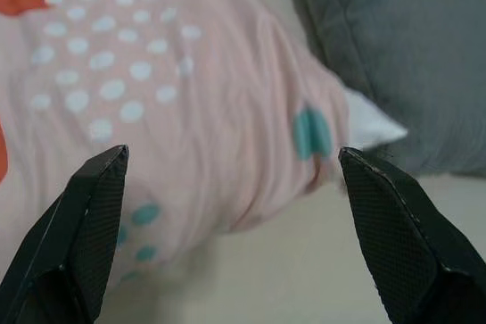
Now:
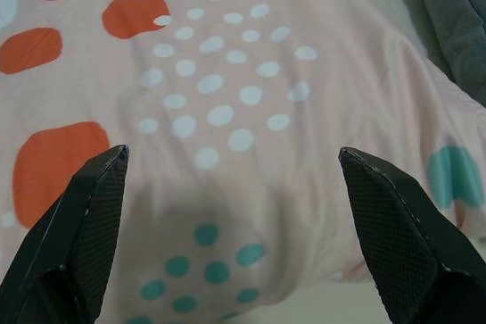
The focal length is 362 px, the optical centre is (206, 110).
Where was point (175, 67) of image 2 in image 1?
[67, 45]
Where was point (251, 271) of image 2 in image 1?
[146, 231]
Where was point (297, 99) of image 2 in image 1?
[183, 73]
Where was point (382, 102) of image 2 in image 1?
[255, 74]
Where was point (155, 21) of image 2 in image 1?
[45, 0]
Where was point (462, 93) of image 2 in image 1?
[319, 66]
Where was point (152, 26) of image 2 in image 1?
[42, 4]
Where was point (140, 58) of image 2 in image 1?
[30, 36]
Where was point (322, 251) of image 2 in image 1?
[209, 206]
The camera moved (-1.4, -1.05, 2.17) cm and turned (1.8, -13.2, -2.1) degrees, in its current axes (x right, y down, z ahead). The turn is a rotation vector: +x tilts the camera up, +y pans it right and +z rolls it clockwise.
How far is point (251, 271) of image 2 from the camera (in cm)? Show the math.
In image 1: (146, 231)
Lens distortion: small
Without the rotation = (146, 231) rotated by (-1.8, 13.2, 2.1) degrees = (225, 241)
Disparity in y = 241 - 271 = -30 px
Pixels from centre = 241 - 110 = 131 px
Depth = (focal length · move down - pixels from centre · move ahead) / disparity = (362 · (-1.05) - 131 · 2.17) / (-30) = (-380.1 - 284.27) / (-30) = -664.37 / (-30) = 22.1 cm
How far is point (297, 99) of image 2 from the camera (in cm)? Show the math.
In image 1: (183, 73)
Lens distortion: small
Without the rotation = (183, 73) rotated by (-1.8, 13.2, 2.1) degrees = (268, 85)
Disparity in x = 268 - 297 = -29 px
Pixels from centre = 268 - 206 = 62 px
Depth = (focal length · move right - pixels from centre · move ahead) / disparity = (362 · (-1.4) - 62 · 2.17) / (-29) = (-506.8 - 134.54) / (-29) = -641.34 / (-29) = 22.1 cm
